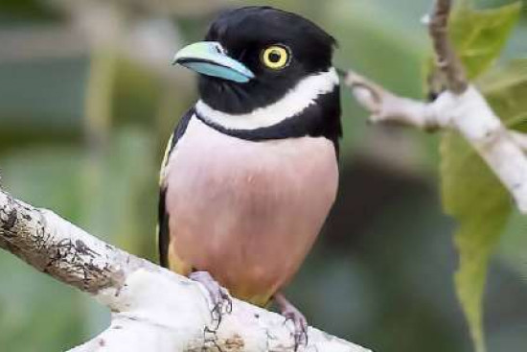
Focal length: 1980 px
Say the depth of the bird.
That's 25 inches.
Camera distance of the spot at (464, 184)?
27 inches from the camera.
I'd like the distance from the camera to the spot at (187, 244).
Its depth is about 27 inches.
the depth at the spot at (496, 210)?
The depth is 27 inches.
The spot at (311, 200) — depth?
It's 26 inches away.
